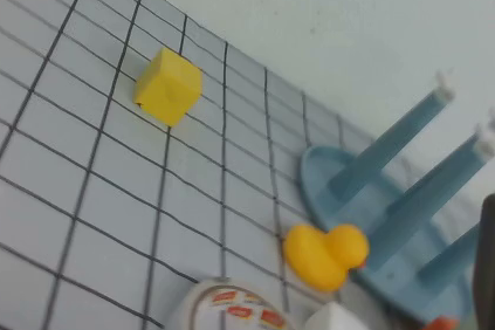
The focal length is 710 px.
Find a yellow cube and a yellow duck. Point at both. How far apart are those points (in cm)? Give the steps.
Yellow cube: pixel (167, 87), depth ~ 50.6 cm
Yellow duck: pixel (322, 256), depth ~ 48.4 cm
Difference in the image plane ~ 15.7 cm
Depth difference = 50.6 - 48.4 = 2.2 cm
Straight-line distance = sqrt(difference in the image plane**2 + depth difference**2) = sqrt(15.7**2 + 2.2**2) = 15.9 cm
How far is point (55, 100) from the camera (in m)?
0.457
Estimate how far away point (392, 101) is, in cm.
79.4
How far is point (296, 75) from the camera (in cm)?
76.5
